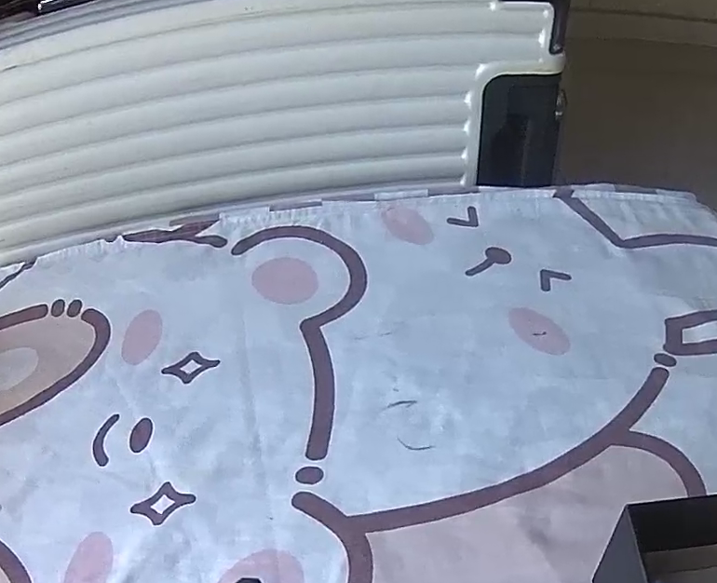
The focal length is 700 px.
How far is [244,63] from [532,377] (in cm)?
29.4

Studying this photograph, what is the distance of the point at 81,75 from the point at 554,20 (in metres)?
0.341

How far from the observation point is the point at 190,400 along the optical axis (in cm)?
41.1

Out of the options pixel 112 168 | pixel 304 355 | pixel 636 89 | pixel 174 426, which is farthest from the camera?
pixel 636 89

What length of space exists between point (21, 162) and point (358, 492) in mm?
369

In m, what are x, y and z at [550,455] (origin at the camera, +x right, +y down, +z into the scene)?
(0.104, 0.088, 0.357)

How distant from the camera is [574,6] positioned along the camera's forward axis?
1.286 m

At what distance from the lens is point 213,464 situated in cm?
37.2

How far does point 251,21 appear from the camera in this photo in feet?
1.500

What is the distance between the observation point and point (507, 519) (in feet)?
1.083

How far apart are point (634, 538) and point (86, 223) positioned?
0.471m

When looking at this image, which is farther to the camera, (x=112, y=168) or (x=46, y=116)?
(x=112, y=168)

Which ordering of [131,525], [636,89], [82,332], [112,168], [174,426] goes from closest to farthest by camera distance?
1. [131,525]
2. [174,426]
3. [82,332]
4. [112,168]
5. [636,89]

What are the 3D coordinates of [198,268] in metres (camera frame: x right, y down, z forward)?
(-0.117, -0.019, 0.501)

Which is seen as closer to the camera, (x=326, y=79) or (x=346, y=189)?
(x=326, y=79)

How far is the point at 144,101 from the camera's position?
483 mm

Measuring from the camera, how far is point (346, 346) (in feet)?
1.425

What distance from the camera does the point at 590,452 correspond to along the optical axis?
0.358 meters

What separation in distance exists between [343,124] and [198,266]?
0.149 meters

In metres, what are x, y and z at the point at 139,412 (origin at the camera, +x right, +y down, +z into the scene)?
(-0.136, 0.069, 0.407)

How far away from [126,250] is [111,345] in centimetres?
9.9

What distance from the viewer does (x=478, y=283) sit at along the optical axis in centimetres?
47.2

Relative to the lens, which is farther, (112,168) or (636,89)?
(636,89)
